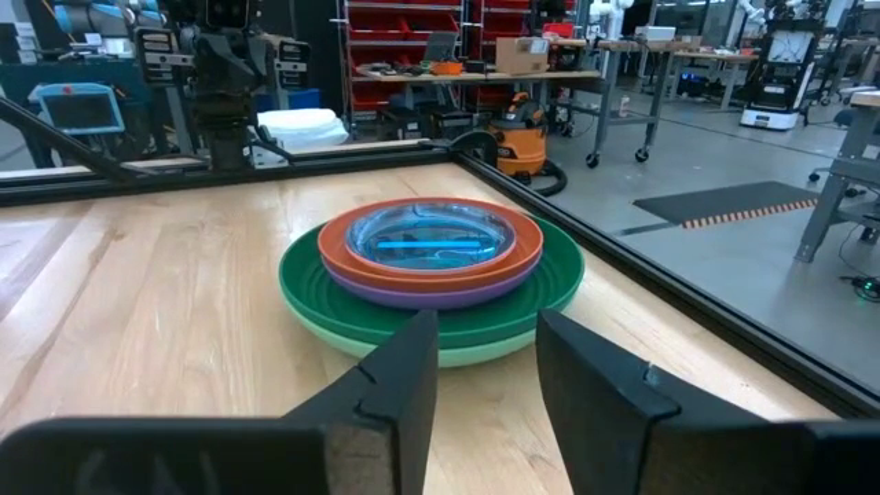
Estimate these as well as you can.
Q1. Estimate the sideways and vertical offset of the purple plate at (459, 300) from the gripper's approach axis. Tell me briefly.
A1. Move 0.3 centimeters to the right and 9.8 centimeters down.

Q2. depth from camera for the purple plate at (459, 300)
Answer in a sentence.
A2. The purple plate has a depth from the camera of 33.5 centimeters.

